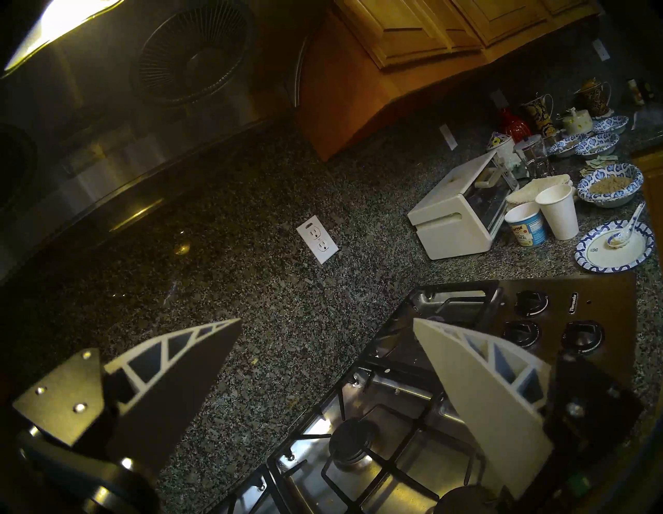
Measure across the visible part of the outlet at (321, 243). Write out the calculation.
Physical span ≈ 11.2 cm
Endpoints: (305, 221), (330, 256)
Apparent span = sqrt((330 - 305)^2 + (256 - 221)^2) = 43 px
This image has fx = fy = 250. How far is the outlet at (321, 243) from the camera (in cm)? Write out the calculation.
Distance from the camera = focal length * physical span / apparent span = 250 * 11.2 / 43 = 65.1 cm
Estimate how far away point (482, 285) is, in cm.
53.3
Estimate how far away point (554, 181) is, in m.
0.557
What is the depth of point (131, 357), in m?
0.066
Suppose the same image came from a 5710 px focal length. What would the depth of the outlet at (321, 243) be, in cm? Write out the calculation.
Distance from the camera = focal length * physical span / apparent span = 5710 * 11.2 / 43 = 1487.3 cm
